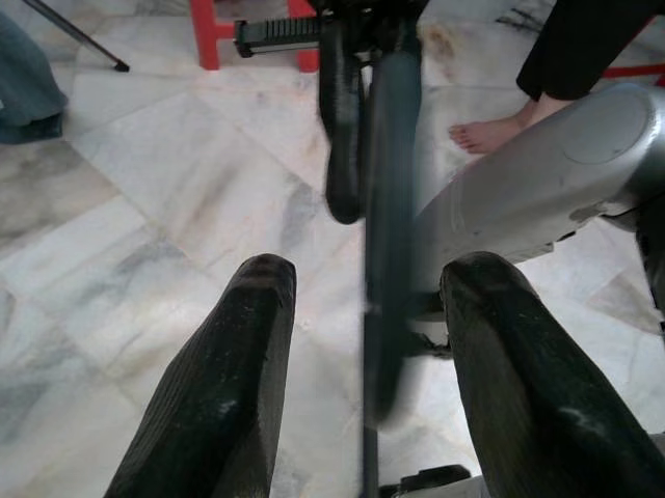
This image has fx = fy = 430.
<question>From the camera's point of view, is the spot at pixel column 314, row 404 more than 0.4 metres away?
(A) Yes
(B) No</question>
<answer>(A) Yes</answer>
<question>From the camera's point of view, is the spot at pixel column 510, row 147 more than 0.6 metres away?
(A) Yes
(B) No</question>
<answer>(B) No</answer>
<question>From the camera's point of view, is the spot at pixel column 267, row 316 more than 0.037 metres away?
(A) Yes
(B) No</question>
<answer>(A) Yes</answer>
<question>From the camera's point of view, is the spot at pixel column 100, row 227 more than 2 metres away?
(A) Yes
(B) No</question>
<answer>(B) No</answer>
